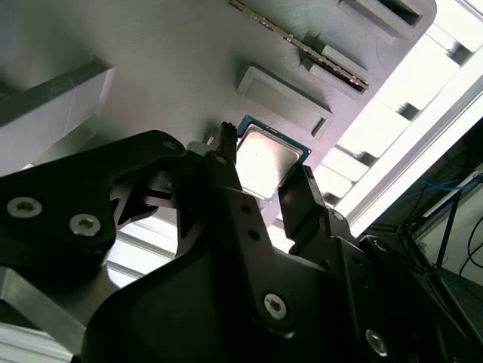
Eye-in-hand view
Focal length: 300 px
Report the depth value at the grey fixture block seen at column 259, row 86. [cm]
Approximately 16.8 cm.

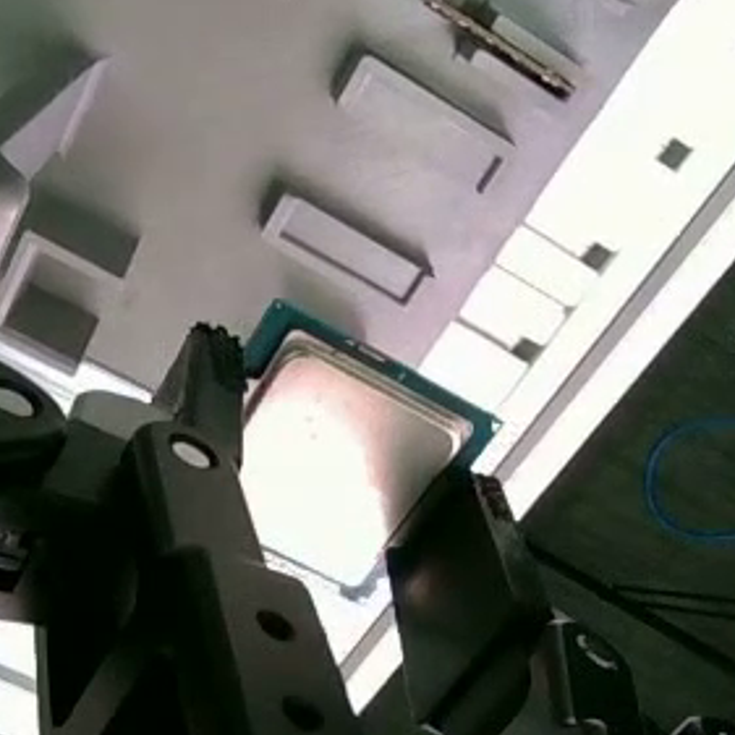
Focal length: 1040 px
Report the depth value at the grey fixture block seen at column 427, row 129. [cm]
Approximately 31.9 cm.

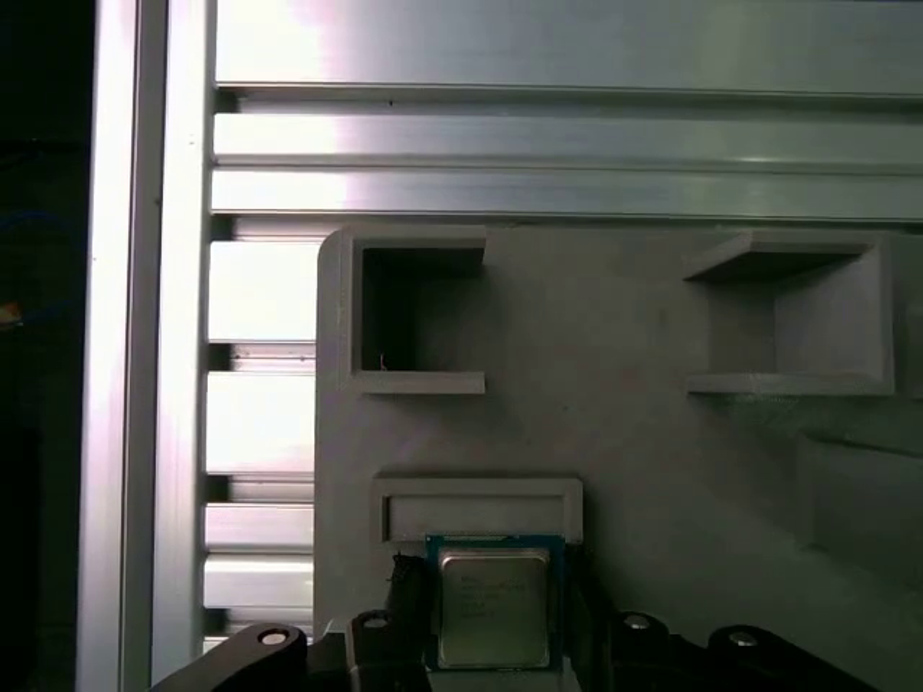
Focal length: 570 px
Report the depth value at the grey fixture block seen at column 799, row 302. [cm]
Approximately 15.6 cm.

